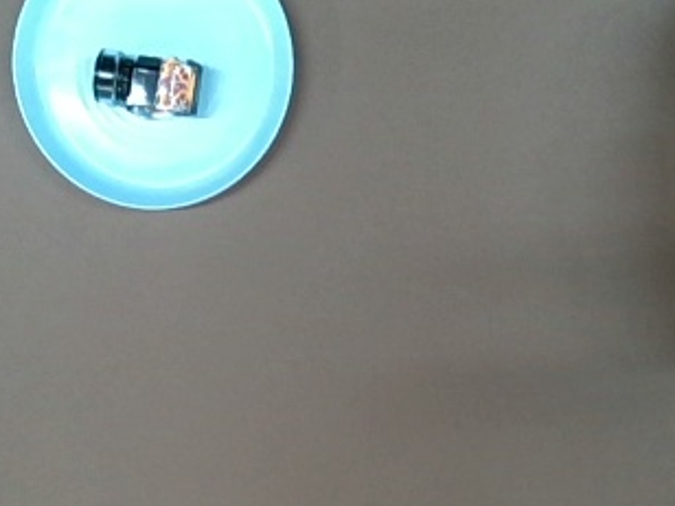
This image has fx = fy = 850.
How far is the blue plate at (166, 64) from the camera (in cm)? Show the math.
Real size ≈ 18.4 cm
Endpoints: (14, 64), (292, 64)
Size in the image = 292 − 14 = 278 px
Depth = focal length × real size / size in the image = 850 × 18.4 / 278 = 56.3 cm
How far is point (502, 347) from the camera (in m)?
0.595
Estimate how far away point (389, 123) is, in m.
0.572
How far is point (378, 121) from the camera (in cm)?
57.2
